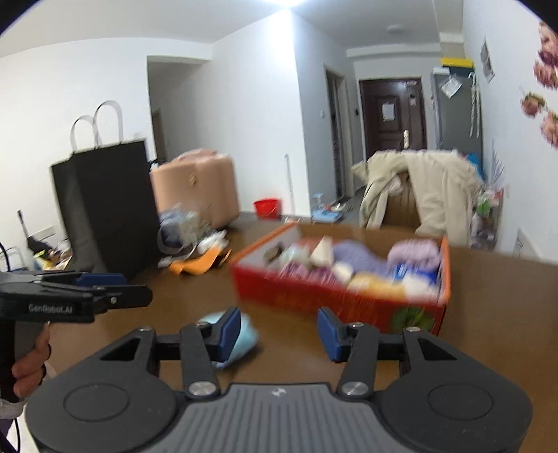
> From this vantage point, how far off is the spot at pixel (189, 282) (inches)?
20.2 inches.
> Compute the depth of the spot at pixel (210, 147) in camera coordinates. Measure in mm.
3475 millimeters.
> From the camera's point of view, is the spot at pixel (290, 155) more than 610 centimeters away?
No.
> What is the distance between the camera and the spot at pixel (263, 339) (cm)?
34.1 centimeters.
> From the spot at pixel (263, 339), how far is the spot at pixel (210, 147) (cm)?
367.3 centimeters.
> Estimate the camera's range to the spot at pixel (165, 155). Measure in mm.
4115 millimeters.
